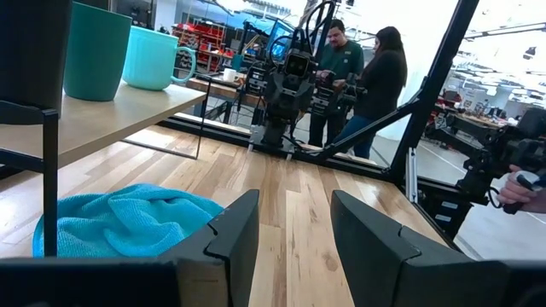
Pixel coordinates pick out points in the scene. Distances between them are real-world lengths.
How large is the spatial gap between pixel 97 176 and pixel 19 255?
0.582 feet

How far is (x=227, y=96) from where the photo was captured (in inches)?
69.17

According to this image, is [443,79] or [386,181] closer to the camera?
[443,79]

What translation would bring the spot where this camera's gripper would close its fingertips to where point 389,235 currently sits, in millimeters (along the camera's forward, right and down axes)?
(-40, 19, 1)

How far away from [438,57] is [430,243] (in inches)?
30.08

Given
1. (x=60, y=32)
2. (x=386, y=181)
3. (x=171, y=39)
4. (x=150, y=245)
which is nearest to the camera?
(x=60, y=32)

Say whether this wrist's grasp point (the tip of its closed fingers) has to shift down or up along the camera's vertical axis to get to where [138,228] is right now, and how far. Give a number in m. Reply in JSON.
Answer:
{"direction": "down", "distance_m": 0.057}

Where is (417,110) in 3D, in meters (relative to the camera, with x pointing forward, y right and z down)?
(0.721, 0.375, -0.120)

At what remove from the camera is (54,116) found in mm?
180

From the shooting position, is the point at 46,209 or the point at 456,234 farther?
the point at 456,234

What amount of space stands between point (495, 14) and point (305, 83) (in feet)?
16.83

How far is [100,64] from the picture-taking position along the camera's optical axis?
0.31 meters

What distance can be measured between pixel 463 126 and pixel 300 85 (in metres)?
0.61

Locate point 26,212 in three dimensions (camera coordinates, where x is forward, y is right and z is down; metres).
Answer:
(0.337, -0.307, 0.070)

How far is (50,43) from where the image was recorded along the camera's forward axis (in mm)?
215

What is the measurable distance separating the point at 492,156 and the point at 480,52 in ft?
15.14

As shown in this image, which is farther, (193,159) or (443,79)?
(443,79)

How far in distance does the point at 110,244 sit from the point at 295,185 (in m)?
0.38

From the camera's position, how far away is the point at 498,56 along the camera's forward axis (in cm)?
409.9

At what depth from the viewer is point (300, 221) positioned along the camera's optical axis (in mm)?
472

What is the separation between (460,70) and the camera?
172.52 inches

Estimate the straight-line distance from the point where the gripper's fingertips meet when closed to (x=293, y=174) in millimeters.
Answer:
555

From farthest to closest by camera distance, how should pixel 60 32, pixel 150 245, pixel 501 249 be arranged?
pixel 501 249 → pixel 150 245 → pixel 60 32

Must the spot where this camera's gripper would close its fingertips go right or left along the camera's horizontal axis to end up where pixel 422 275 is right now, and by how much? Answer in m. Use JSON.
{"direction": "right", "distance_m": 0.019}

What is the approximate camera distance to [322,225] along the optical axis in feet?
1.55

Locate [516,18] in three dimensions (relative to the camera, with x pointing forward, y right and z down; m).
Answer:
(3.913, 3.454, -1.967)

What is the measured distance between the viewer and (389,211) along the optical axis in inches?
23.60
